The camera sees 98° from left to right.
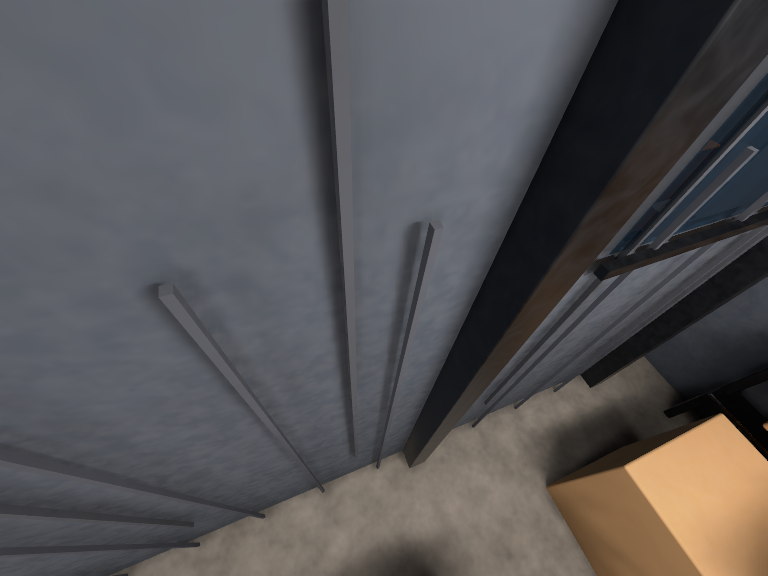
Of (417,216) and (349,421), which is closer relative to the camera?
(417,216)

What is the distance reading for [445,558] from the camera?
2004 millimetres

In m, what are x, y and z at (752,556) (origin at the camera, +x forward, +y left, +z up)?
(1.396, -1.533, -1.117)

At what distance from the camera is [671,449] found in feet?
5.36

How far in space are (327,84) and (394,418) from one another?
1437mm

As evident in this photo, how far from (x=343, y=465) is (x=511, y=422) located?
130.9 cm

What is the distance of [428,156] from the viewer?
0.45 m

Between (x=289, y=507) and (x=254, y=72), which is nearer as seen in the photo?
(x=254, y=72)

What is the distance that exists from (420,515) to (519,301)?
2013 millimetres

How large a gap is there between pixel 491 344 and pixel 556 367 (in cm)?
151.2

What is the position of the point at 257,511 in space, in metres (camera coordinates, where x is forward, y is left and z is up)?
(2.061, 0.777, -1.373)

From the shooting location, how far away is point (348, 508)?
2.12 meters

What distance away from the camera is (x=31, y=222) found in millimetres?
332

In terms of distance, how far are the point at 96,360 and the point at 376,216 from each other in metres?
0.48

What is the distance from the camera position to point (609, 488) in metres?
1.71

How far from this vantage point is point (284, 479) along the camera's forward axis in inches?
65.02

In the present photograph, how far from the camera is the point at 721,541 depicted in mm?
1421

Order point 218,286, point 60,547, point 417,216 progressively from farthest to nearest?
point 60,547 > point 417,216 > point 218,286

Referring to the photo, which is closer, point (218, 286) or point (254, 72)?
point (254, 72)

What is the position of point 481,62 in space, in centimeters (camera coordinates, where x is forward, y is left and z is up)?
(37.8, -11.0, 25.4)

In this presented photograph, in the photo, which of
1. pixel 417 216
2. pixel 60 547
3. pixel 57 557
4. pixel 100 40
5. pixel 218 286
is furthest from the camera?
pixel 57 557

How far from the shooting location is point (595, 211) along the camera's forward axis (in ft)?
1.61

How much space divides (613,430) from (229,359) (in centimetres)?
289.5
